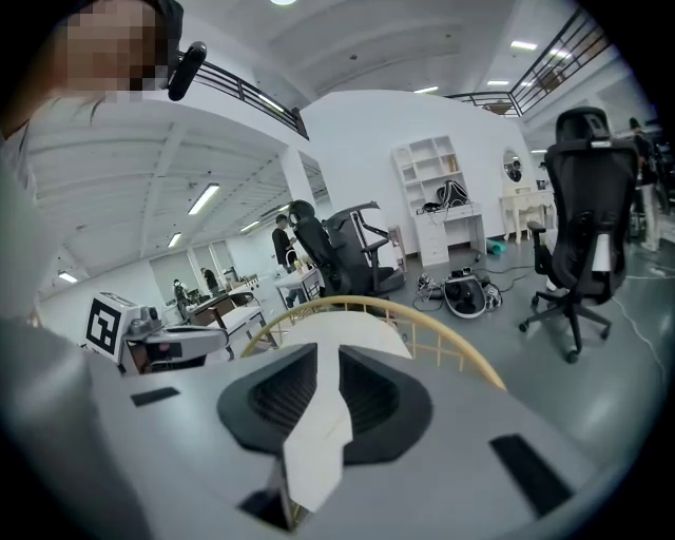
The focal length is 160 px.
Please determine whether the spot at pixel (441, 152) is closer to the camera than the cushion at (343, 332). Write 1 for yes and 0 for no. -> 0
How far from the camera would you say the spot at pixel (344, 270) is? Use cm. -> 105.6 cm
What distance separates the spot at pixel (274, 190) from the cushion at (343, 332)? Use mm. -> 4377 mm
